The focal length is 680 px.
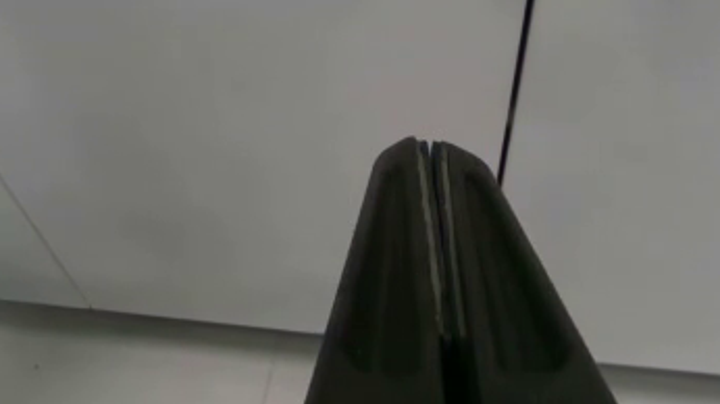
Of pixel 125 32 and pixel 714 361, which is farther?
pixel 714 361

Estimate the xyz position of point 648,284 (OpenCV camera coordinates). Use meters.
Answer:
(0.228, 0.065, 0.529)

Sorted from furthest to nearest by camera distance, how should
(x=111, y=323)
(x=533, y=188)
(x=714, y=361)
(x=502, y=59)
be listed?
(x=111, y=323), (x=714, y=361), (x=533, y=188), (x=502, y=59)

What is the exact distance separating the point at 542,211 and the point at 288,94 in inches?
7.72

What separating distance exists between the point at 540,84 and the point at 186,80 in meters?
0.211

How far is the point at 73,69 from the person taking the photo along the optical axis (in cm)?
41.7

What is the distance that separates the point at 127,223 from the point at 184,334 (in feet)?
0.765

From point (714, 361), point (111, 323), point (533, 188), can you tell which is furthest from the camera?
point (111, 323)

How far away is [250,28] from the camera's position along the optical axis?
0.376 metres

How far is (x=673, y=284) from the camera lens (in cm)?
52.5

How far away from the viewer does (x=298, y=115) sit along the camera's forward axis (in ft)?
1.400

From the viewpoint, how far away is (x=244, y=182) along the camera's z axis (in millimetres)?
485

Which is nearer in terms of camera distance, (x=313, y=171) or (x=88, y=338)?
(x=313, y=171)

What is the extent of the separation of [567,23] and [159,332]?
0.559 m

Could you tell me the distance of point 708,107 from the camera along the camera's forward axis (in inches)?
15.07

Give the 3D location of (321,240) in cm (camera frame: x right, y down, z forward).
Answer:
(-2.9, 3.0, 53.1)

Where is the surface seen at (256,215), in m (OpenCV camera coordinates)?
(-0.077, 0.010, 0.515)

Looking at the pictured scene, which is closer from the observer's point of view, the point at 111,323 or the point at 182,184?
the point at 182,184

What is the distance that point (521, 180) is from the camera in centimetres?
45.1

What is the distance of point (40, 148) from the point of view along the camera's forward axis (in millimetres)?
484

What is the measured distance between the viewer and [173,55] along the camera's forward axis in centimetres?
39.8

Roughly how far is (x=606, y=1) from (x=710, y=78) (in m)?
0.082

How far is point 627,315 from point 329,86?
33.9cm
